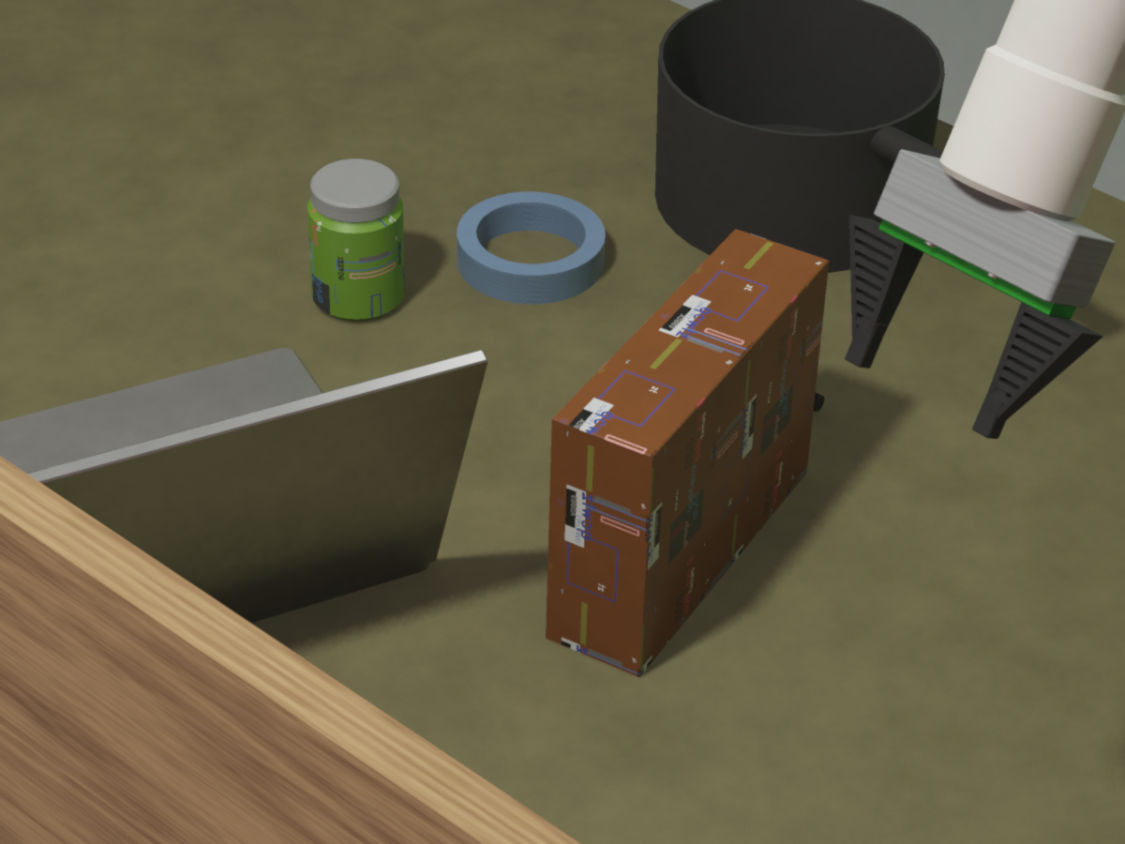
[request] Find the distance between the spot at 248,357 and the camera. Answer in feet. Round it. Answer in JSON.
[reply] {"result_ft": 6}
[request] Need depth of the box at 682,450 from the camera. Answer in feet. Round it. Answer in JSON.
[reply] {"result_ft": 5}
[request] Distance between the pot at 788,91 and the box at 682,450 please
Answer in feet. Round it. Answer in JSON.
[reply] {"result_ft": 2}
